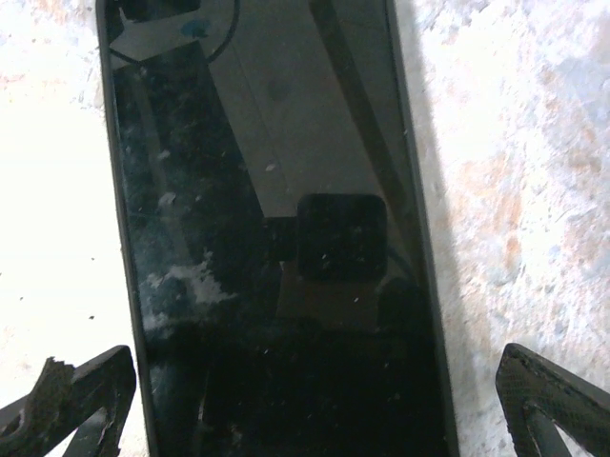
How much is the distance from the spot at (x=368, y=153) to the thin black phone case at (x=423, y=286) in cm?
3.6 centimetres
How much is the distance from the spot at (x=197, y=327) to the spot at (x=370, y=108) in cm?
7.1 centimetres
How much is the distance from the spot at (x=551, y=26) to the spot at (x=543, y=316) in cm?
7.6 centimetres
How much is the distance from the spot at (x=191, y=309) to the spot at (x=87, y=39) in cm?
8.0 centimetres
